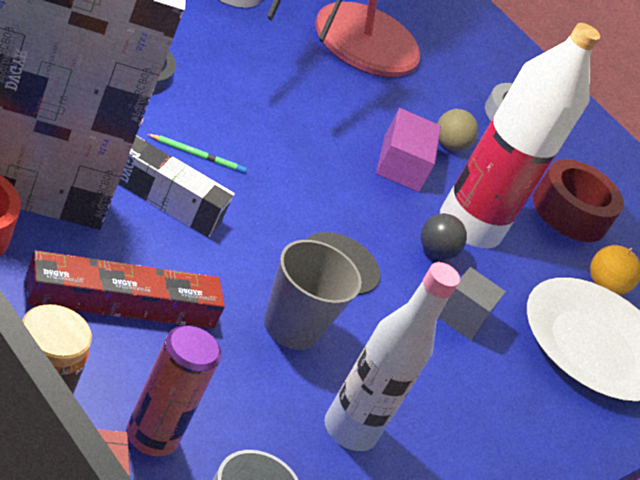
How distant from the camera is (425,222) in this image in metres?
1.701

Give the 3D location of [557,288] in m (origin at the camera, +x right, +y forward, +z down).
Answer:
(0.295, 1.737, 0.060)

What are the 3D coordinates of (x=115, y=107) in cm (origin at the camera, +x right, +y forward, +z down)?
(-20.7, 141.5, -13.4)

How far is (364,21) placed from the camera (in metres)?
2.031

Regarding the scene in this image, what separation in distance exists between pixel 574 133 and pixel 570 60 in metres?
0.461

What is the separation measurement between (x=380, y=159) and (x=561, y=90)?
28.6cm

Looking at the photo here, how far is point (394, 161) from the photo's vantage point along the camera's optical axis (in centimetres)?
177.9

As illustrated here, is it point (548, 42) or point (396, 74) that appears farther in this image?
point (548, 42)

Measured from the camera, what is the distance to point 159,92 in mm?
1744

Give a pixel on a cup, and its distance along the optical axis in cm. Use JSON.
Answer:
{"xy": [316, 276], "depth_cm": 152.4}

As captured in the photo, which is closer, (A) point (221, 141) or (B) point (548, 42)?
(A) point (221, 141)

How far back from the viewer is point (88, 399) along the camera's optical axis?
1345 mm

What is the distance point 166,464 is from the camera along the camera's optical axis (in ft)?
4.341

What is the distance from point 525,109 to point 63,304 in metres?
0.590

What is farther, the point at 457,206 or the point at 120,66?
the point at 457,206

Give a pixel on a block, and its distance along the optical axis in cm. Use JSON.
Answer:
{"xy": [409, 150], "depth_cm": 176.9}

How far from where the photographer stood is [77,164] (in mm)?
1462

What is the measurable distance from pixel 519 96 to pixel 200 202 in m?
0.398

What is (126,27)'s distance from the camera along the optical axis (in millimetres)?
1353
